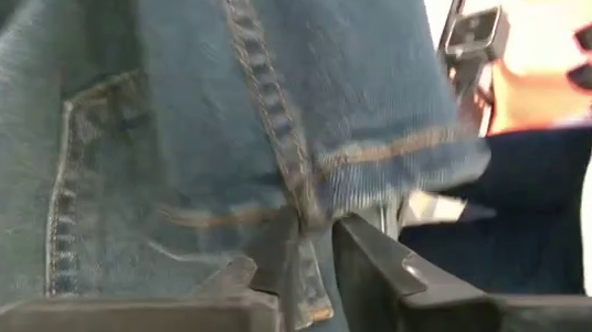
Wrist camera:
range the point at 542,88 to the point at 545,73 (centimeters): 10.4
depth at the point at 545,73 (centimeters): 217.0
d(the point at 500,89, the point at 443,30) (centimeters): 229.6
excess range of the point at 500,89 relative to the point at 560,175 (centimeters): 173.6
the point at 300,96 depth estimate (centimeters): 10.9
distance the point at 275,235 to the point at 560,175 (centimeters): 66.5
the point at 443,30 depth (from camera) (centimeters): 37.3
